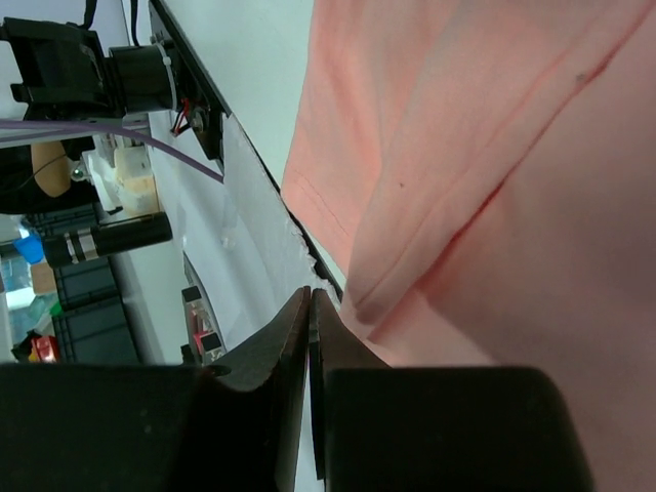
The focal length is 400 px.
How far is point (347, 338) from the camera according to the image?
97 mm

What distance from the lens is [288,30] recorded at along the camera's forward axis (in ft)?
0.68

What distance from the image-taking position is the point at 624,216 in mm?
95

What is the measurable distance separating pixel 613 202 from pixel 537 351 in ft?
0.18

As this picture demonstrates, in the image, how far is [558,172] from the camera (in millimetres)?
106

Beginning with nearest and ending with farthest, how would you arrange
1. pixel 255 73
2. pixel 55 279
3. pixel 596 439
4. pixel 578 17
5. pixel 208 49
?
pixel 578 17 → pixel 596 439 → pixel 255 73 → pixel 208 49 → pixel 55 279

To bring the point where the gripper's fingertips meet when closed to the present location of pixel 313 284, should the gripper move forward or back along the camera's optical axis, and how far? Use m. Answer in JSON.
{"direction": "forward", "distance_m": 0.112}

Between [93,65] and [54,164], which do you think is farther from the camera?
[54,164]

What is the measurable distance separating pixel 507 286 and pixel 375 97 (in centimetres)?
8.7

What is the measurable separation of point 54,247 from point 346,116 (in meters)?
0.80

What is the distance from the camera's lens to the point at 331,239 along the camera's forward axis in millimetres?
212

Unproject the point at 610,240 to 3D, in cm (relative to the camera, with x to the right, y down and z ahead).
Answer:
(7.1, -0.3, 10.0)

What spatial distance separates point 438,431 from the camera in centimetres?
3.2

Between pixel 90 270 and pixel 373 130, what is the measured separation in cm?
246.4

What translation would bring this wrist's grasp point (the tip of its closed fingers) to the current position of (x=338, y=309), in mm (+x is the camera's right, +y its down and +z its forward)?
(12, 17, 86)

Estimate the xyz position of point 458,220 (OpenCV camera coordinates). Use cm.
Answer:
(4.1, -1.0, 12.6)

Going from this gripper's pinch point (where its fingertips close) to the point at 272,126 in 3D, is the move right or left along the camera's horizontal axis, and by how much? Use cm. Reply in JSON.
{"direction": "left", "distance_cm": 3.0}

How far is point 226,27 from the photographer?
281 millimetres

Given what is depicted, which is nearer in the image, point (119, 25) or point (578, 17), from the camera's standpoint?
point (578, 17)

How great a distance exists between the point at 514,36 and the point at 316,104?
10.4 centimetres

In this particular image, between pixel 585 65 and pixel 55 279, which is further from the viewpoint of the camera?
pixel 55 279

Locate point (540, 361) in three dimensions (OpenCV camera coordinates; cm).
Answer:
(6.8, 3.5, 12.8)

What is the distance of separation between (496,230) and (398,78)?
65mm

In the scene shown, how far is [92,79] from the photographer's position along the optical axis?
0.35m

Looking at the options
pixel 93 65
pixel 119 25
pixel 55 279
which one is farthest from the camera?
pixel 55 279

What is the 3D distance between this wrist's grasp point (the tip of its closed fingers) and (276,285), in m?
0.20

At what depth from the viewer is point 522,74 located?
10.1 cm
